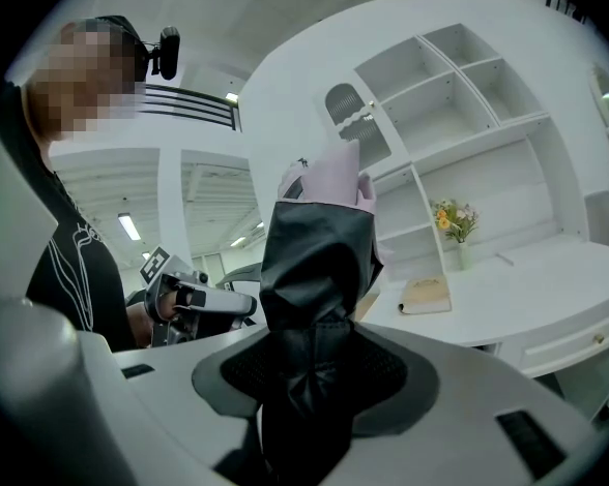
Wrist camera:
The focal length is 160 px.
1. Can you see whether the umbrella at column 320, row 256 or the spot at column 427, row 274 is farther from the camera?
That's the spot at column 427, row 274.
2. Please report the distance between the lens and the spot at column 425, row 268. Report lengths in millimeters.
About 727 mm from the camera.
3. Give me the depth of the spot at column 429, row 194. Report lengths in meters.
Looks like 0.680 m.
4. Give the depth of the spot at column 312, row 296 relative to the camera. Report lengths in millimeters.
Looks like 81 mm.
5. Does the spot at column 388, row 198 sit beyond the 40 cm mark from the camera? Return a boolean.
true
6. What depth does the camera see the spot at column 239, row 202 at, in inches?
Maybe 131.0 in.
